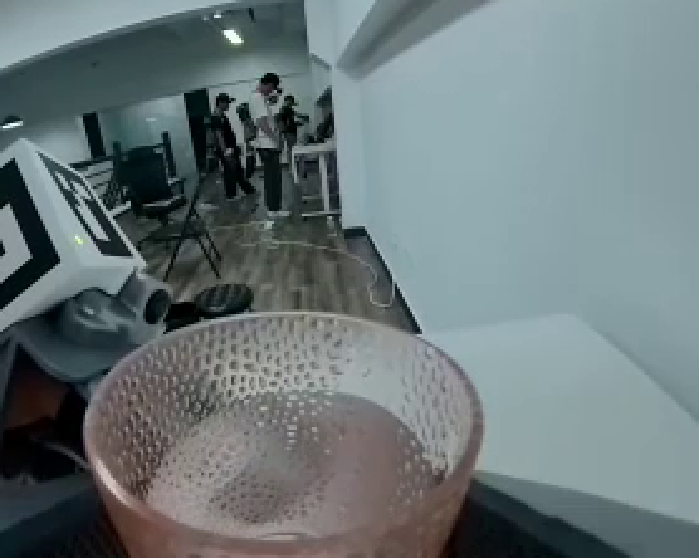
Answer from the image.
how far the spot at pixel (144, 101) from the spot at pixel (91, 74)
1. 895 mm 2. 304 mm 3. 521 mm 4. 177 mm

1. 895 mm

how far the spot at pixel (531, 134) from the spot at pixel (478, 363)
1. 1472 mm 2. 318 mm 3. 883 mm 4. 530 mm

4. 530 mm

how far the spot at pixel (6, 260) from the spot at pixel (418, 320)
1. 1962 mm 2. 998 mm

1. 1962 mm

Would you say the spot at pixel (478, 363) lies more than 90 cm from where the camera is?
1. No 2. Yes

1. No

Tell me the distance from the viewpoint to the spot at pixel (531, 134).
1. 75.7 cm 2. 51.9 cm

1. 75.7 cm

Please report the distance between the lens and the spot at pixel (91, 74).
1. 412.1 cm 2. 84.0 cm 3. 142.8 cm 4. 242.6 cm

1. 412.1 cm

